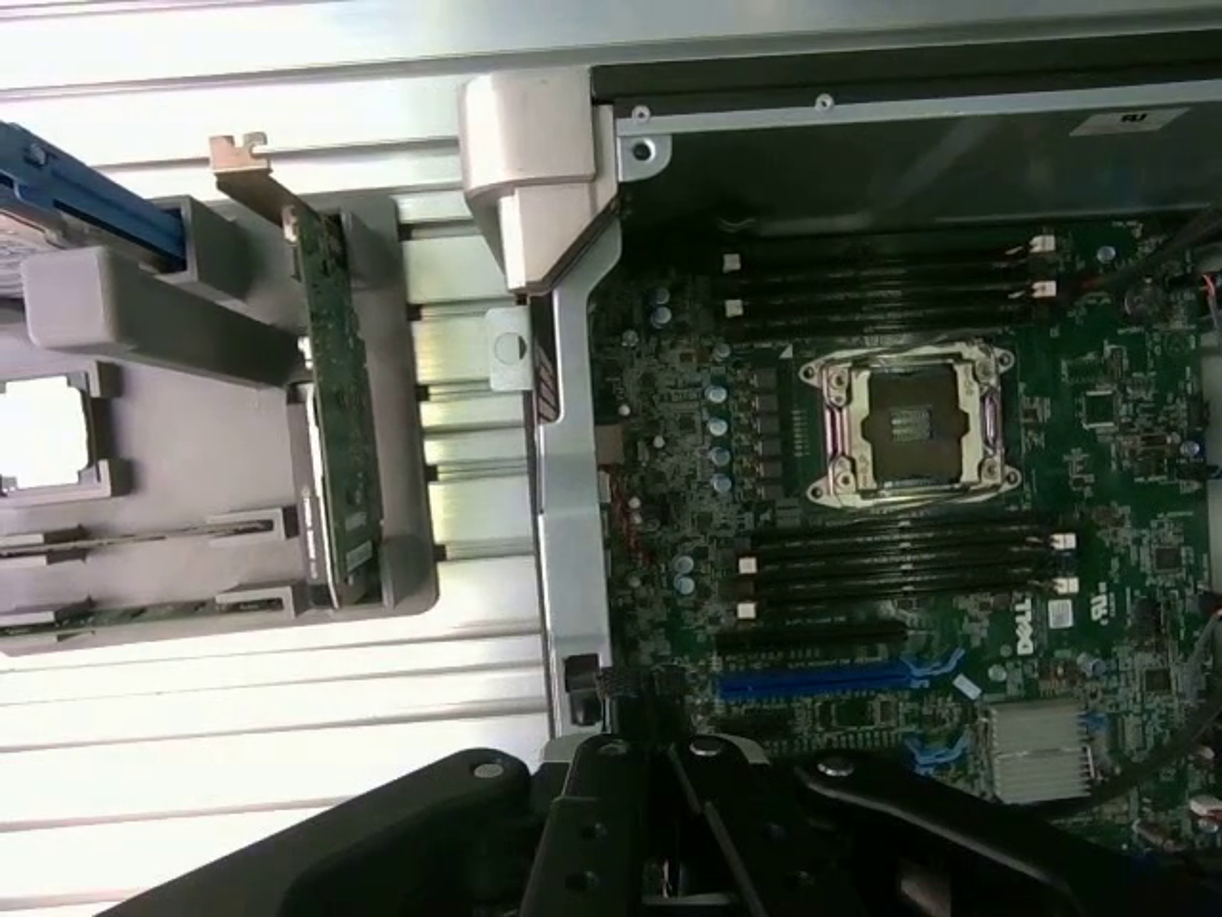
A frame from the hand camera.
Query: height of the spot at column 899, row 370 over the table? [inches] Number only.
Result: 0.8
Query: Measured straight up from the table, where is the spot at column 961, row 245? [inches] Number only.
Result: 0.8
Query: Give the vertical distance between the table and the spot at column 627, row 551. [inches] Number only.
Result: 0.9
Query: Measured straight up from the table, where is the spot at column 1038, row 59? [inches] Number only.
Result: 6.5
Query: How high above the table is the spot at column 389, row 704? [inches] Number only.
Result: 0.0
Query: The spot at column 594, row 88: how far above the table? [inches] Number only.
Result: 6.7
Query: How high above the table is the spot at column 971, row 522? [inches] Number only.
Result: 0.7
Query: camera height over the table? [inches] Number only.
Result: 14.6
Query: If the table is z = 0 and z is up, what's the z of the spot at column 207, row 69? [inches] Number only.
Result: 0.0
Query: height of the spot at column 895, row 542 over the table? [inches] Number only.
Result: 0.7
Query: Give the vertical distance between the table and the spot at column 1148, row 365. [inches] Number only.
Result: 0.6
